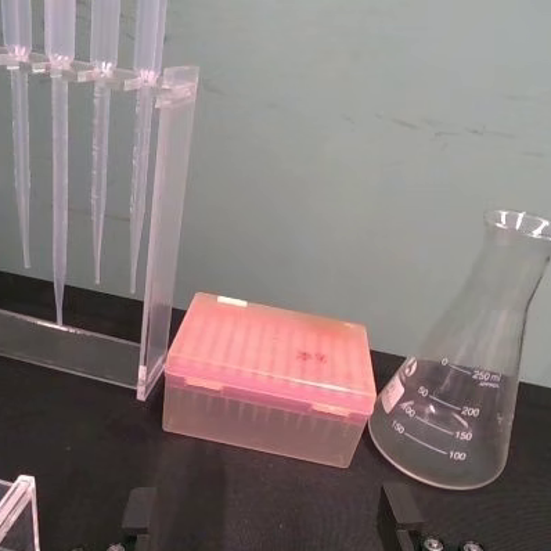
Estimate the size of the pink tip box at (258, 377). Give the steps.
Actual size ≈ 11.5 cm
Edge pixels: (166, 358), (373, 401)
Size in the image = √((373 − 166)² + (401 − 358)²) = 211 px
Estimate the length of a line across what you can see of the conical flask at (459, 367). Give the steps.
Actual size ≈ 15.7 cm
Edge pixels: (425, 484), (506, 210)
Size in the image = √((506 − 425)² + (484 − 210)²) = 286 px
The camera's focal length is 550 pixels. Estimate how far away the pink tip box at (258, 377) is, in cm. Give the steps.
Distance = focal length × actual size / size in the image = 550 × 11.5 / 211 = 30.0 cm
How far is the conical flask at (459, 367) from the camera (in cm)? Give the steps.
Distance = focal length × actual size / size in the image = 550 × 15.7 / 286 = 30.2 cm
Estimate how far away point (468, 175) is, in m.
0.641
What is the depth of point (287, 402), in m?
0.300
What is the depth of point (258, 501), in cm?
28.9
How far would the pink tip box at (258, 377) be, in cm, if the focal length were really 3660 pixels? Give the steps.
Distance = focal length × actual size / size in the image = 3660 × 11.5 / 211 = 199.5 cm
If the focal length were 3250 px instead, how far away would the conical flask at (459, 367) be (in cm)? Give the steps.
Distance = focal length × actual size / size in the image = 3250 × 15.7 / 286 = 178.4 cm
